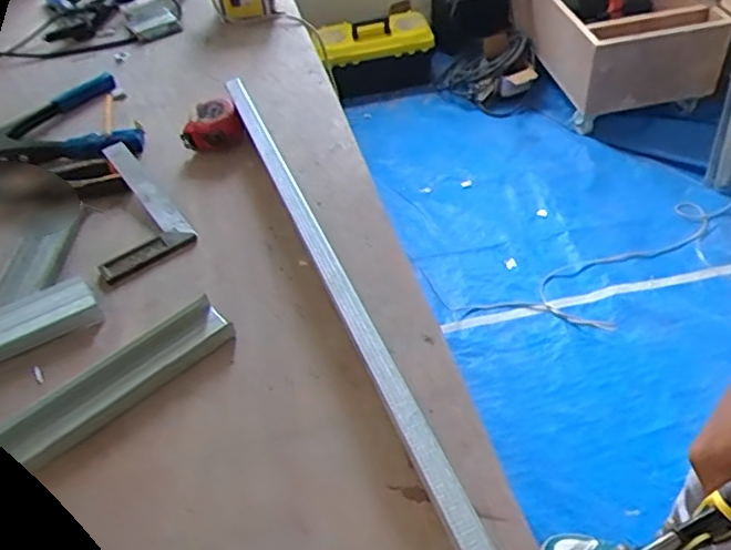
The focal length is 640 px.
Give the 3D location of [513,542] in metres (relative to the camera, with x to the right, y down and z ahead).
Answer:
(0.099, 0.180, 0.428)

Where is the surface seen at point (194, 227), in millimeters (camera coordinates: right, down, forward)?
(-190, -52, 705)

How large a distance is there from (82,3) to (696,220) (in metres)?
1.553

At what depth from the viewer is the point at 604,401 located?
134.4cm

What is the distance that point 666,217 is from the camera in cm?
171.0

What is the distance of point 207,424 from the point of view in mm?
521

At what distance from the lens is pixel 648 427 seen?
128.6 cm

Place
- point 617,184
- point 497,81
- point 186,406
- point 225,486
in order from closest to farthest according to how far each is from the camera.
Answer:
point 225,486 < point 186,406 < point 617,184 < point 497,81

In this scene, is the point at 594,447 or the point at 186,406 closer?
the point at 186,406

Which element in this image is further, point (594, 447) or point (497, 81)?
point (497, 81)

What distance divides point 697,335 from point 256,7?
3.766ft

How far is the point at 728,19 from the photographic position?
1901mm

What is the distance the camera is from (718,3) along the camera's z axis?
1.885m

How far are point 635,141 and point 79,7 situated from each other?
1554 millimetres

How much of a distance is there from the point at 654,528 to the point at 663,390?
12.14 inches

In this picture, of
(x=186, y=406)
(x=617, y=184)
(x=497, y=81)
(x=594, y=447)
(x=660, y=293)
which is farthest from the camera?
(x=497, y=81)

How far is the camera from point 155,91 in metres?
0.973

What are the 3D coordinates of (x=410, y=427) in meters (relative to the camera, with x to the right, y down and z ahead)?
(0.031, 0.105, 0.439)

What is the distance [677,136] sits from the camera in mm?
1898

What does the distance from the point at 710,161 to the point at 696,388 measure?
0.754m

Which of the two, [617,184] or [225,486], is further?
[617,184]

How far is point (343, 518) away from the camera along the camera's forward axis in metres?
0.454

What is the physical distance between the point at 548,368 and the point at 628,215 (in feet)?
1.886
